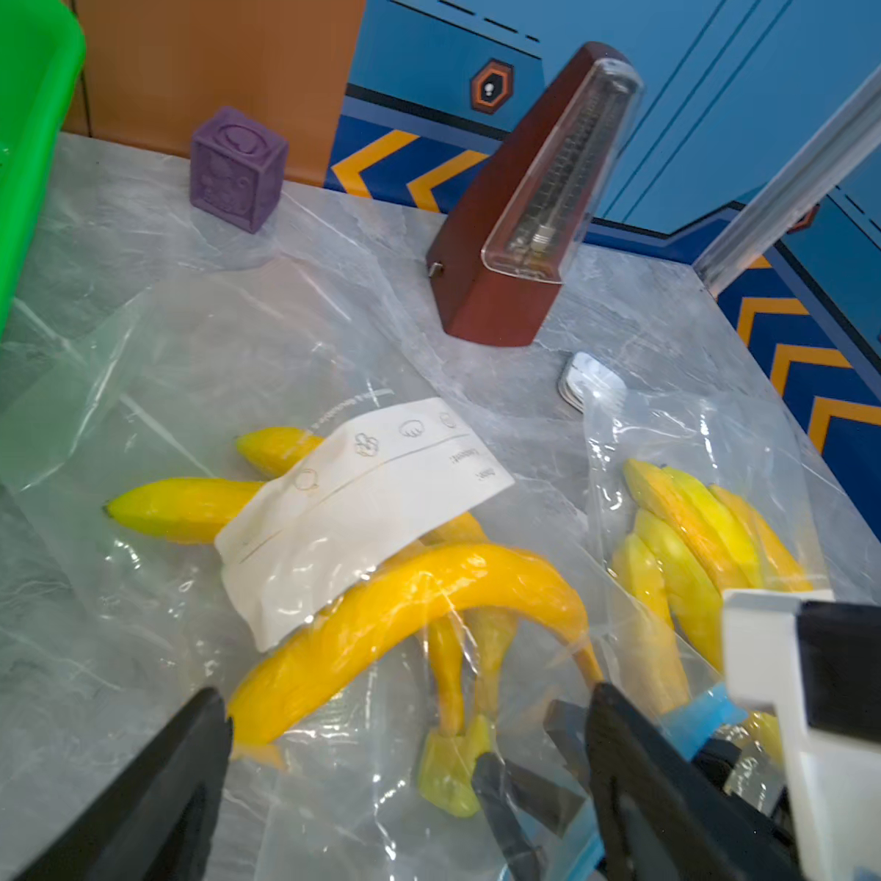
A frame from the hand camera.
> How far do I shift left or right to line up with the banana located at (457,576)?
Probably 2cm to the right.
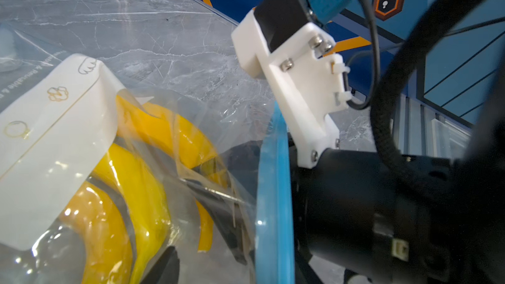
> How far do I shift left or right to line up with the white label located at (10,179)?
Probably 14cm to the left.
